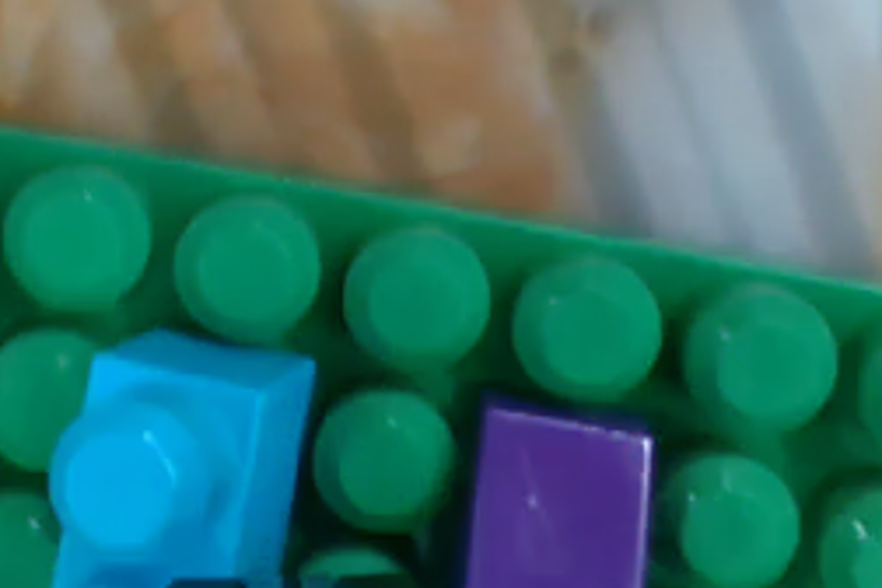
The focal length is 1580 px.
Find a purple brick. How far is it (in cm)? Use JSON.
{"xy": [568, 470], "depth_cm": 25.3}
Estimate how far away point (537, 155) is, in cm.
32.8
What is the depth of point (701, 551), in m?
0.27
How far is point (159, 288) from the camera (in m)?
0.29
